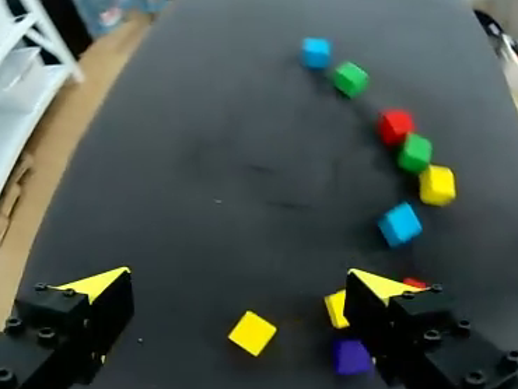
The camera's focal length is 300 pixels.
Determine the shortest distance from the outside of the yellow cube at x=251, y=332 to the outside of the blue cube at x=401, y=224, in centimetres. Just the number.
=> 14
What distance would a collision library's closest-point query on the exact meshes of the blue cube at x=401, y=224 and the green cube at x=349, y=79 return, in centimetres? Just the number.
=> 16
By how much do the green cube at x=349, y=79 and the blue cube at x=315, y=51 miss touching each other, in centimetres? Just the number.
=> 3
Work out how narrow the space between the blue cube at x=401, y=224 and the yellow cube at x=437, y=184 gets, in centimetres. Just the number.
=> 3
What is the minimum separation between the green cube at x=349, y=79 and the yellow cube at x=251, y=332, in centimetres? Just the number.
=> 28
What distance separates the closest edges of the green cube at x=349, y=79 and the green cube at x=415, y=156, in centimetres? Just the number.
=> 9
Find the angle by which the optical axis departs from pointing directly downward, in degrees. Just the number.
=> 23
